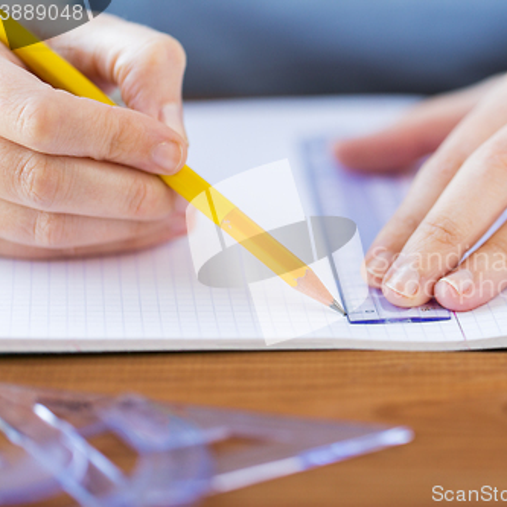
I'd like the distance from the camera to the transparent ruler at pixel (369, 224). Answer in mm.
294 mm
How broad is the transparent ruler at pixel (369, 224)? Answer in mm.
35 mm
